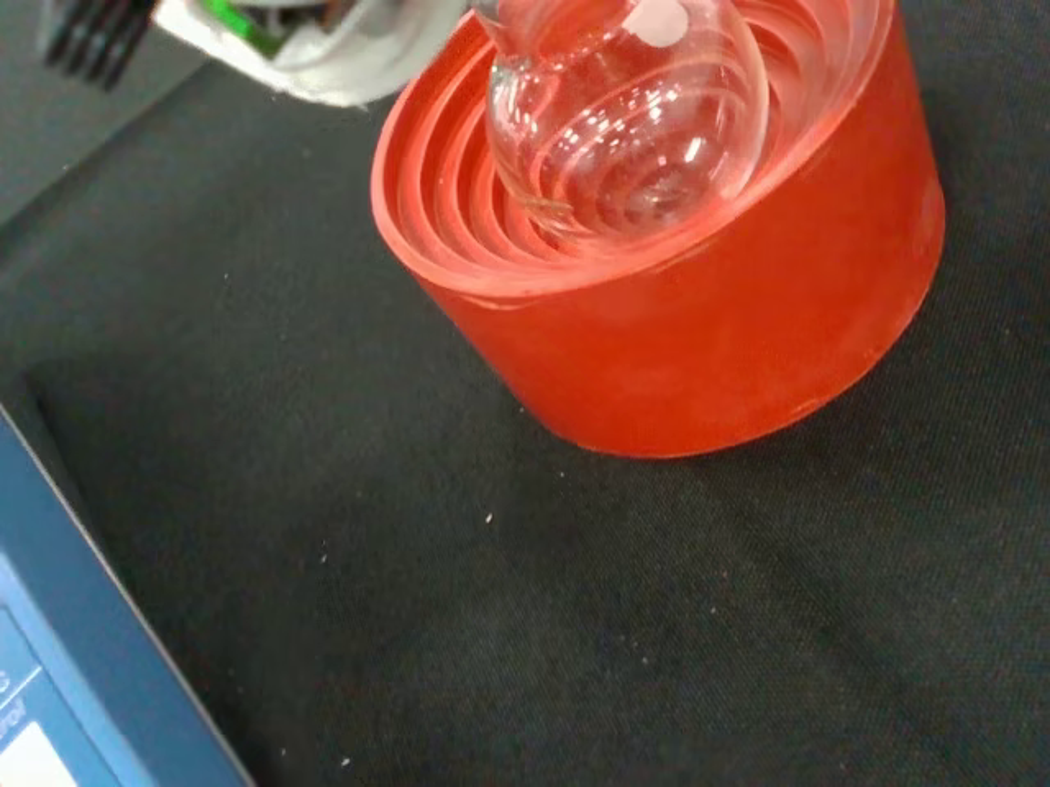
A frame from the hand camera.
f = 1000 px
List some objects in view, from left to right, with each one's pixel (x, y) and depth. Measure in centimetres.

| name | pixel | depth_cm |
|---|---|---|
| blue device | [91, 697] | 14.1 |
| clear glass flask | [609, 120] | 16.2 |

